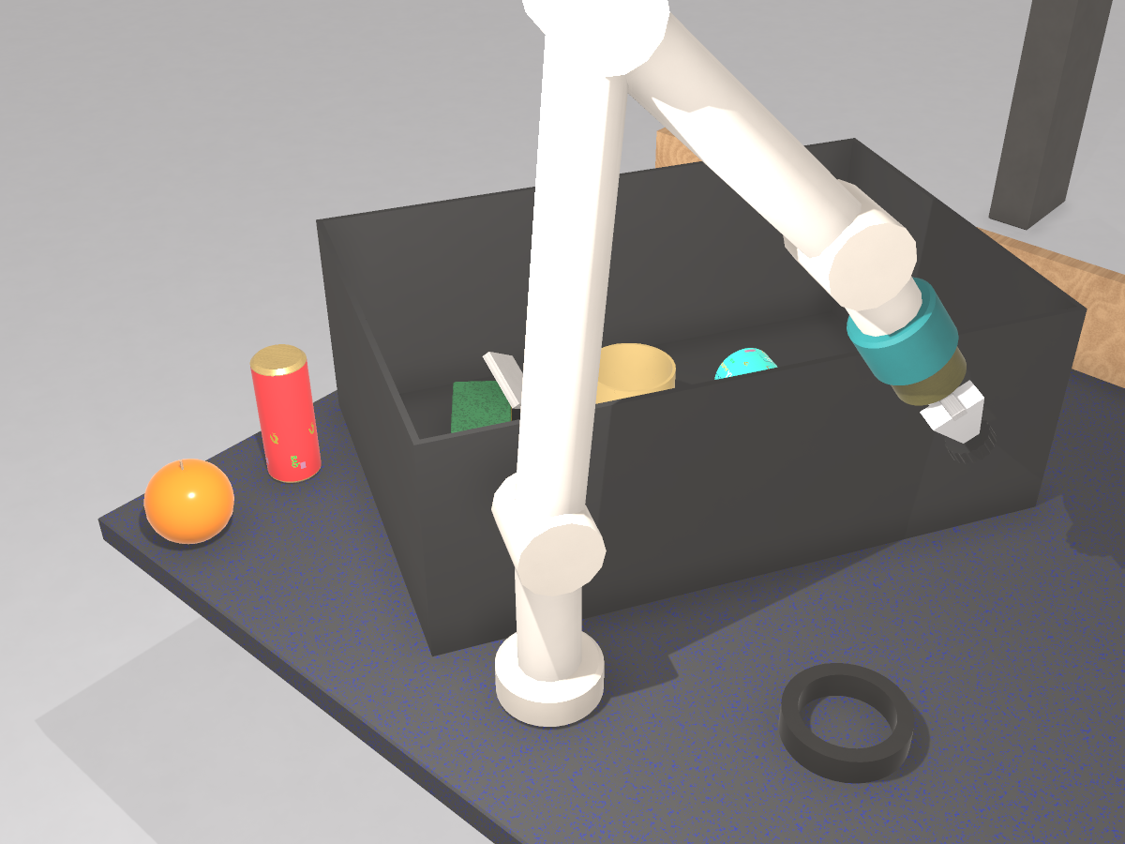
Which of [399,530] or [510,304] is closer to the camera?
[399,530]

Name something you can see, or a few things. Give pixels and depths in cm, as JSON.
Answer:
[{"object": "can", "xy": [286, 413], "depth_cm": 123.5}]

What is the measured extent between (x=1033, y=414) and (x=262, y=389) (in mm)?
713

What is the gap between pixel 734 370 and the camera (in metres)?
1.342

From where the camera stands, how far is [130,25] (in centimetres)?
470.2

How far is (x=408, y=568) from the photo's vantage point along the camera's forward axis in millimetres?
1127

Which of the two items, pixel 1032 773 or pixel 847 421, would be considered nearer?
pixel 1032 773

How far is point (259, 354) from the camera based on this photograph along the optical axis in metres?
1.232

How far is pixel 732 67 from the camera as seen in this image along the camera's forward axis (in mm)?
4322

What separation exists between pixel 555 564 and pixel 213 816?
1.129 metres

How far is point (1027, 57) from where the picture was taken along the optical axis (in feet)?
10.266

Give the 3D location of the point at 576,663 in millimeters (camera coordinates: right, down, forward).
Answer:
(11, 191, 1023)

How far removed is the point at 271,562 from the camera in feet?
3.907

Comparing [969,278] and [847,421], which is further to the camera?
[969,278]

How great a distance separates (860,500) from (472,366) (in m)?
0.468

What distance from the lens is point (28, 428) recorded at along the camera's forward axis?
2629mm

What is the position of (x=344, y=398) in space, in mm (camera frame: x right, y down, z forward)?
(-225, -25, 1338)

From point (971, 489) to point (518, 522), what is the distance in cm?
49.3
